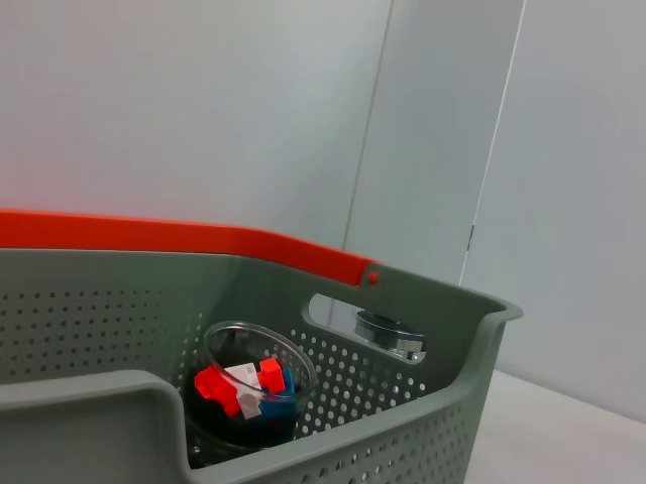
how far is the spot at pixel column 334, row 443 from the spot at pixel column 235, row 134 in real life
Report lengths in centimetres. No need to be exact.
34
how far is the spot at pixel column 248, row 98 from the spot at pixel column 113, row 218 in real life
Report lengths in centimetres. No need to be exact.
16
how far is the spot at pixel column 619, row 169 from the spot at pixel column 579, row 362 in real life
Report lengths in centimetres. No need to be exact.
28
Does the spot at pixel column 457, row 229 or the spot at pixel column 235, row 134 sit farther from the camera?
spot at pixel column 457, row 229
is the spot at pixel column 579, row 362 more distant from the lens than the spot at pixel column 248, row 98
yes
